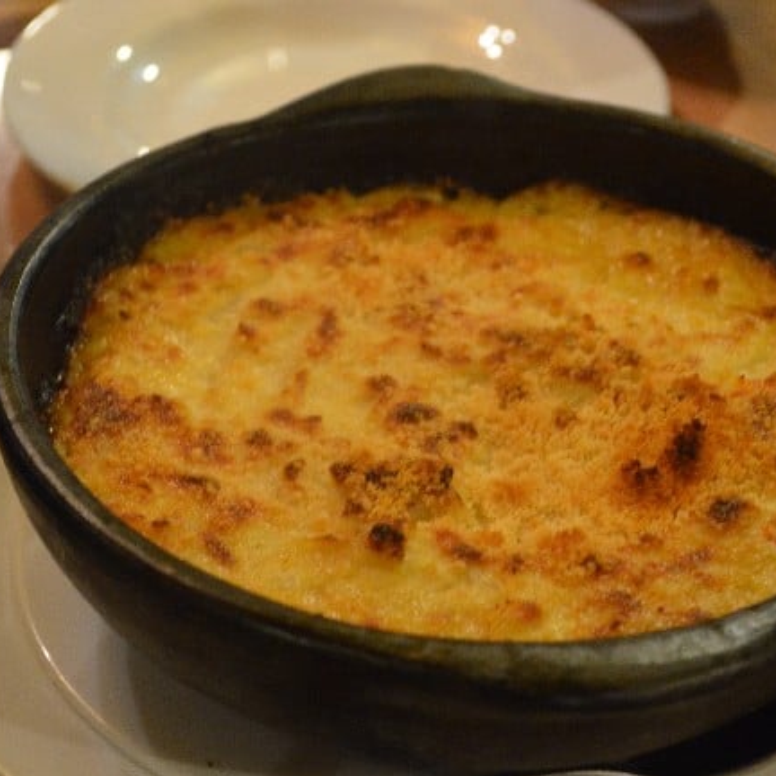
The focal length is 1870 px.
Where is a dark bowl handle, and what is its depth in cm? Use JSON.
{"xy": [401, 90], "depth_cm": 43.5}
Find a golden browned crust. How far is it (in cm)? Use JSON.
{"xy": [484, 414], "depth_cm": 39.0}
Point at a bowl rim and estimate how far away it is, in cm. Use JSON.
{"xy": [449, 651], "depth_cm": 30.6}
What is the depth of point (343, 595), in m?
0.348
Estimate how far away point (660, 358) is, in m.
0.405
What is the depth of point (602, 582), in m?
0.352
